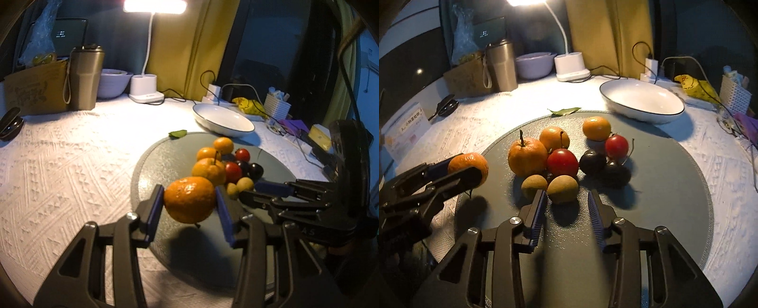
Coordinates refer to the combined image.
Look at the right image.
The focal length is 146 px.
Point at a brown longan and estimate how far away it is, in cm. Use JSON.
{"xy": [562, 189], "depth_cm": 12.1}
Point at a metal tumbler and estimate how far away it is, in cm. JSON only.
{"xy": [502, 65], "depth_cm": 31.6}
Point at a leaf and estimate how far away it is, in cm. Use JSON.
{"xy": [564, 111], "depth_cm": 25.8}
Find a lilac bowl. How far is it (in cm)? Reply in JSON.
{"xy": [534, 64], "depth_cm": 37.6}
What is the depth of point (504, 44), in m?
0.274
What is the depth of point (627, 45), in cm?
32.5
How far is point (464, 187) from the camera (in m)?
0.100
